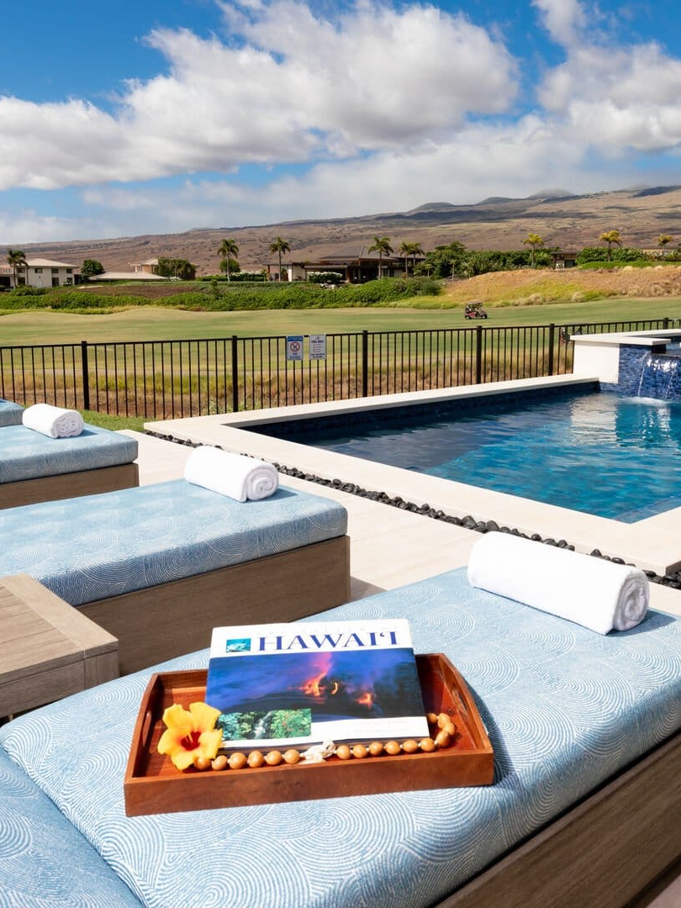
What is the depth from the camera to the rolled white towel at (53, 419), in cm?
501.2
